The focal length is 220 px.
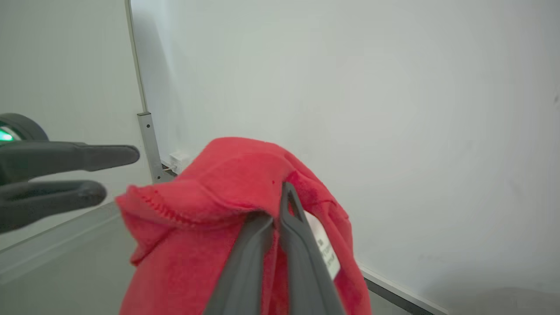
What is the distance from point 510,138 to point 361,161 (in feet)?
0.88

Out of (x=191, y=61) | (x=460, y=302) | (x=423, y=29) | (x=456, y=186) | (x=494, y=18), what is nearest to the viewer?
(x=494, y=18)

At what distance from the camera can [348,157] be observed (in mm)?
545

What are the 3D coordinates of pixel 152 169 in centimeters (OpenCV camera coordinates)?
(-47.9, -1.9, 79.7)

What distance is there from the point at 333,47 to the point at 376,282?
25.32 inches

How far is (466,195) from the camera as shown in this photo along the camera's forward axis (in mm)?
417

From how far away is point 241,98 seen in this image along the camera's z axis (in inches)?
27.18

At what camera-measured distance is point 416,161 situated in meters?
0.45

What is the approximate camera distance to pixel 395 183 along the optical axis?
49.6cm

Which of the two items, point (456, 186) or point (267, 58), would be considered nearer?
point (456, 186)

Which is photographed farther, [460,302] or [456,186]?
[460,302]

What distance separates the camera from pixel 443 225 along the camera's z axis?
46.3 cm

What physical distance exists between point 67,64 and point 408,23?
76.5cm

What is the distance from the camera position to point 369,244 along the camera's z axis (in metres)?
0.60

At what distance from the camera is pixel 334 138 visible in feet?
1.80

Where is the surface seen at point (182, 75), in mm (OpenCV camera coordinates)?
(-324, -335, 707)

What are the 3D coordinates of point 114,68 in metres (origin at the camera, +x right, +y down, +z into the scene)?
(-0.457, -0.296, 0.574)

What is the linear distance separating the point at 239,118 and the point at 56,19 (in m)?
0.50

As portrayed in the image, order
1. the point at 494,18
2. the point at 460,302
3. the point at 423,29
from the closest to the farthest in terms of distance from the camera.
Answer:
the point at 494,18, the point at 423,29, the point at 460,302

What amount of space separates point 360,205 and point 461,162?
0.24m

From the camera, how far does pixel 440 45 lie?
0.36 metres

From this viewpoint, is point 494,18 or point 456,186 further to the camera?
point 456,186

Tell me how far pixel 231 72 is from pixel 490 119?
25.37 inches
